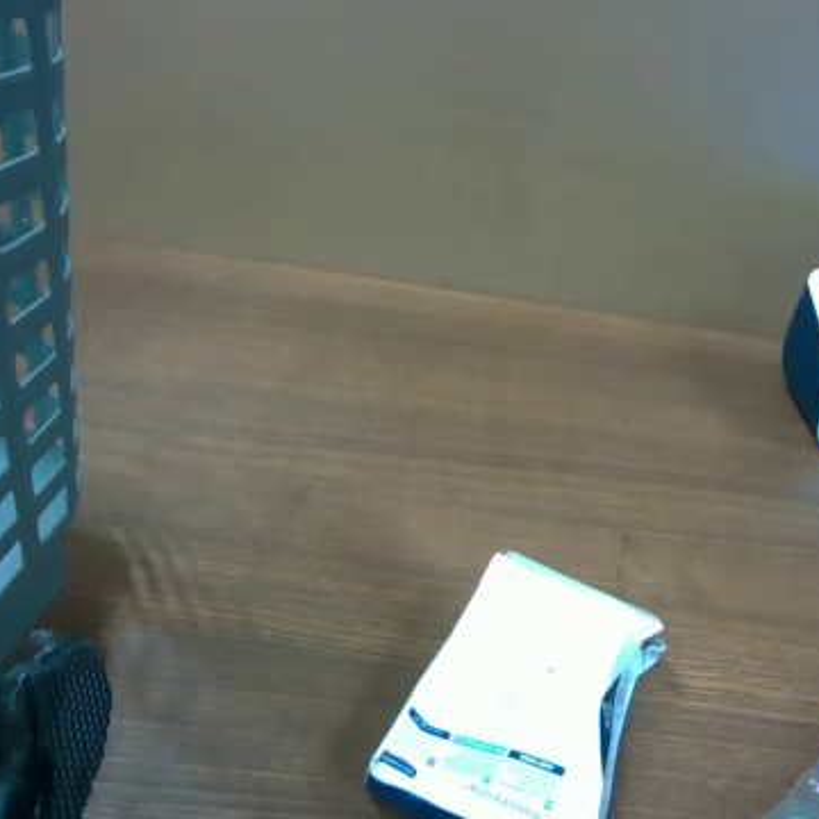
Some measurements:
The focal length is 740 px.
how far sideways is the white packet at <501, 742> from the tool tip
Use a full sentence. Lining my fingers up with the white packet at <501, 742> takes a sideways move of 0.4 centimeters to the right.
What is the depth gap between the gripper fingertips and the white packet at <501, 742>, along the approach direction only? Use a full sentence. Moving straight along its axis, the tool tip reaches the level of the white packet at <501, 742> after 10.5 centimeters.
